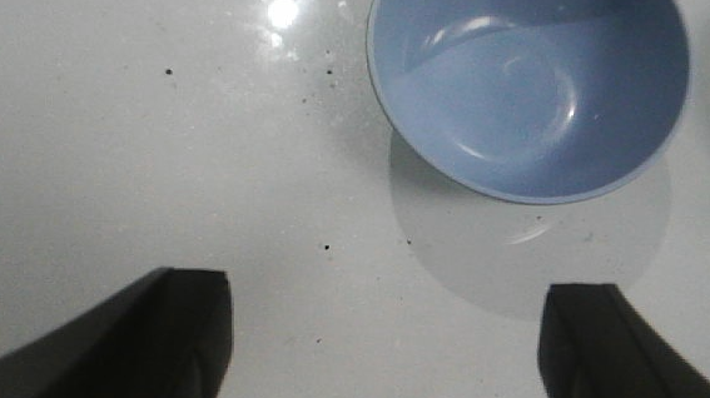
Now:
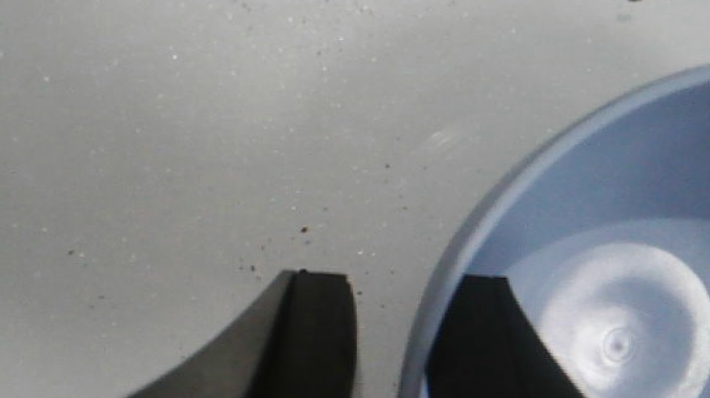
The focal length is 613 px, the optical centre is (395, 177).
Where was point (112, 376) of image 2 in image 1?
[240, 121]
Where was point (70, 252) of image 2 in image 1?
[219, 66]
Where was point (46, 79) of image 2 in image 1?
out of view
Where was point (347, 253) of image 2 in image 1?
[350, 58]
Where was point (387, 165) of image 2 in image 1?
[365, 18]
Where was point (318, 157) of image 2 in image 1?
[331, 16]
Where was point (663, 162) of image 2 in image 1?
out of view
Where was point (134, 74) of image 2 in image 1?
out of view
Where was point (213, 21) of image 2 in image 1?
out of view
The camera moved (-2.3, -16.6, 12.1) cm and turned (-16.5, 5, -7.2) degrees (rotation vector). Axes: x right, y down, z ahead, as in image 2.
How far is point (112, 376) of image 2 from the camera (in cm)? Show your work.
Match in image 1: (240, 121)
Lens distortion: small
Corrected for the turn = (240, 121) rotated by (16.5, -5, 7.2) degrees = (188, -97)
Parallax in y = -97 − 376 = -473 px
Pixels from centre = -97 − 177 = -274 px
Depth = (focal length × move down − pixels from centre × move ahead) / parallax = (613 × (-16.6) − (-274) × 12.1) / (-473) = (-10175.8 − (-3315.4)) / (-473) = -6860.4 / (-473) = 14.5 cm
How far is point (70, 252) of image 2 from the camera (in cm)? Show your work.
Match in image 1: (219, 66)
Lens distortion: small
Corrected for the turn = (219, 66) rotated by (16.5, -5, 7.2) degrees = (166, -168)
Parallax in y = -168 − 252 = -420 px
Pixels from centre = -168 − 177 = -345 px
Depth = (focal length × move down − pixels from centre × move ahead) / parallax = (613 × (-16.6) − (-345) × 12.1) / (-420) = (-10175.8 − (-4174.5)) / (-420) = -6001.3 / (-420) = 14.3 cm
